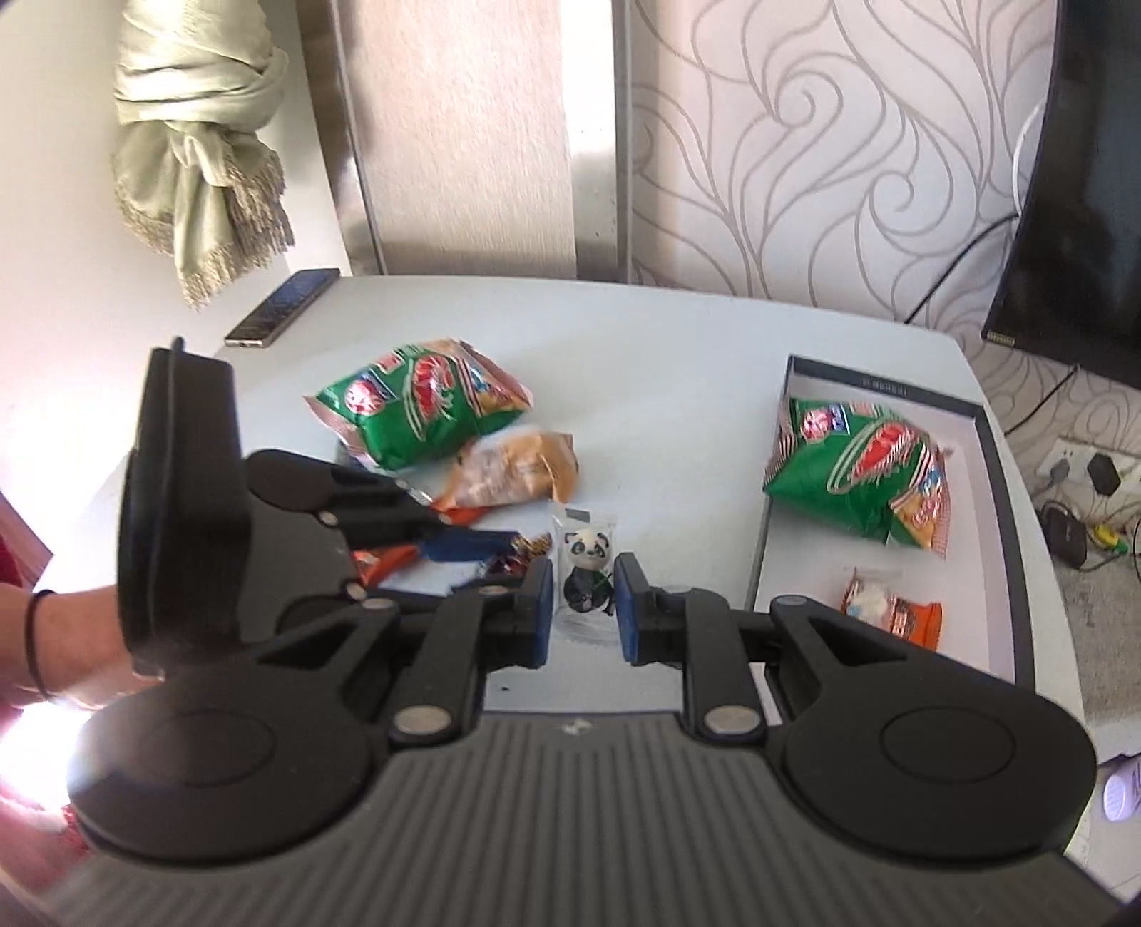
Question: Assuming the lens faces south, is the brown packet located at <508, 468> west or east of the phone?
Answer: West

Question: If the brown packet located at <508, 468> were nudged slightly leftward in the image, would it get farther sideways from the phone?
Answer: No

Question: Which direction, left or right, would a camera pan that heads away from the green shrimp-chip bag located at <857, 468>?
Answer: Left

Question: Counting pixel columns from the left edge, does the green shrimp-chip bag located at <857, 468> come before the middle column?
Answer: No

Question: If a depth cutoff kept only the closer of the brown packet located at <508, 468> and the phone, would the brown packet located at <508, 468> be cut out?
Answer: No

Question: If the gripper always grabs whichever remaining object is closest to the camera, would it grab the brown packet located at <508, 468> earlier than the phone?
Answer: Yes

